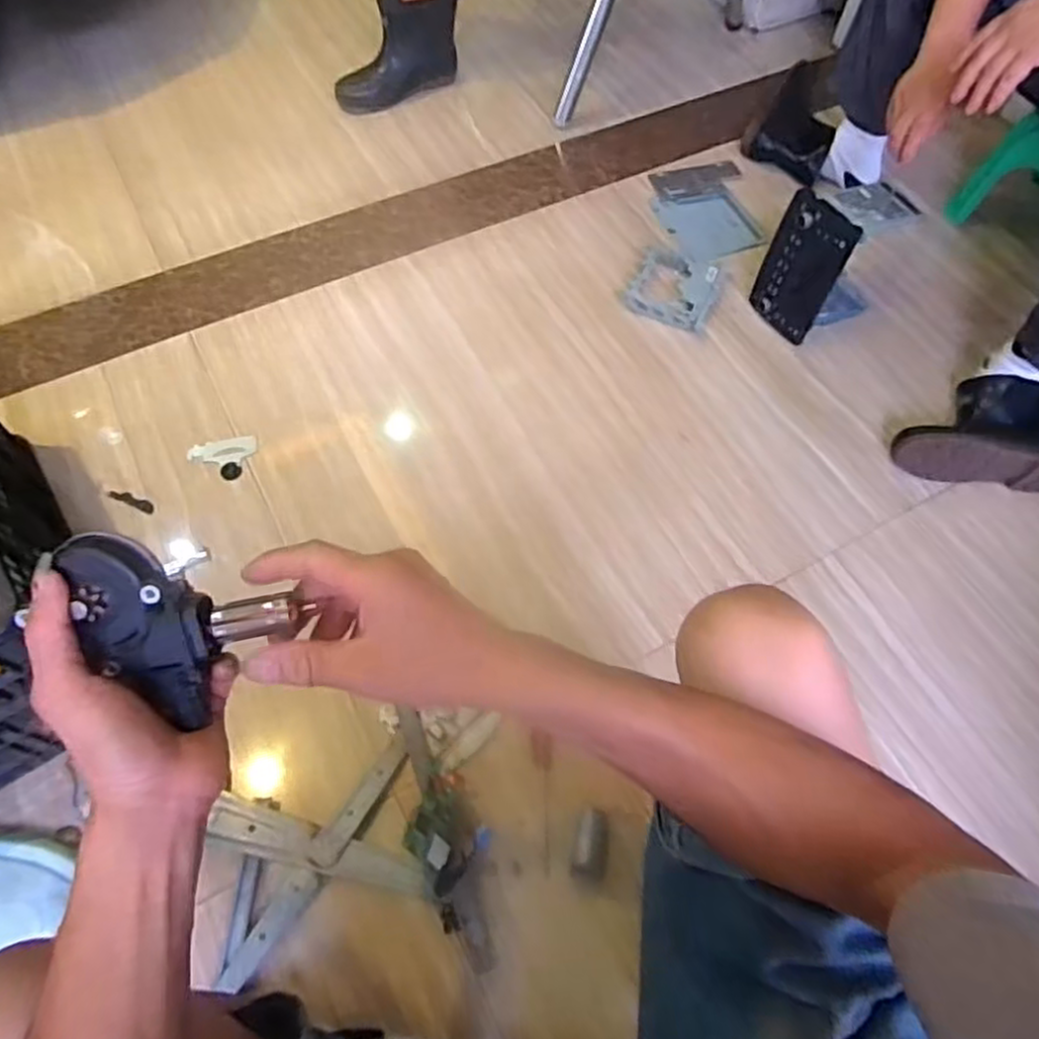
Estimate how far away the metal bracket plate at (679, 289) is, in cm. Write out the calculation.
Opposite edges: (631, 276), (717, 303)
Physical span: about 15.0 cm
Apparent span = sqrt((717 - 631)^2 + (303 - 276)^2) = 90 px
Focal length: about 720 px
Distance = focal length * physical span / apparent span = 720 * 15.0 / 90 = 120.0 cm
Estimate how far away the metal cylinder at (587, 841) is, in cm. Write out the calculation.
Opposite edges: (597, 808), (585, 881)
Physical span: about 8.3 cm
Apparent span = sqrt((597 - 585)^2 + (881 - 808)^2) = 74 px
Distance = focal length * physical span / apparent span = 720 * 8.3 / 74 = 80.8 cm
